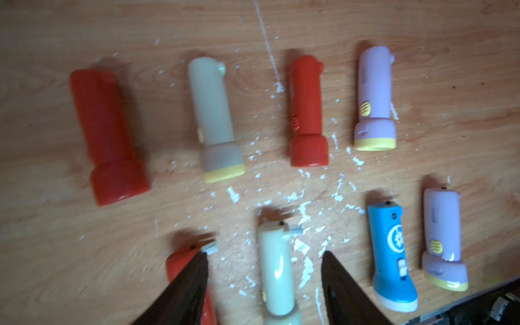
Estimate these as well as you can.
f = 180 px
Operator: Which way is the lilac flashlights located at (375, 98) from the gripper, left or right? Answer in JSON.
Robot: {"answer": "right"}
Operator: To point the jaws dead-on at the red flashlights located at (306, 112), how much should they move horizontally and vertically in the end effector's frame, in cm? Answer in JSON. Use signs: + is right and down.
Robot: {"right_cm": 5.0, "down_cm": -3.6}
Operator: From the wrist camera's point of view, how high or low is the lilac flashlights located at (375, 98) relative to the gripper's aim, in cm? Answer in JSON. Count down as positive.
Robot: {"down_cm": -4.6}
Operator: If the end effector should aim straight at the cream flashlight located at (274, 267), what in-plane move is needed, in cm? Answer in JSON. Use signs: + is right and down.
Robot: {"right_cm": 1.2, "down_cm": 10.8}
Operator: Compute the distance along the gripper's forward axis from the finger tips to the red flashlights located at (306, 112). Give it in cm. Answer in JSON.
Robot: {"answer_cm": 14.5}
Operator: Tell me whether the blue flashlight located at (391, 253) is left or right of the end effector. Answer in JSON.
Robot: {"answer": "right"}
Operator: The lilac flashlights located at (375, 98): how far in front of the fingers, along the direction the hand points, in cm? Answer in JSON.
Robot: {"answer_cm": 17.1}
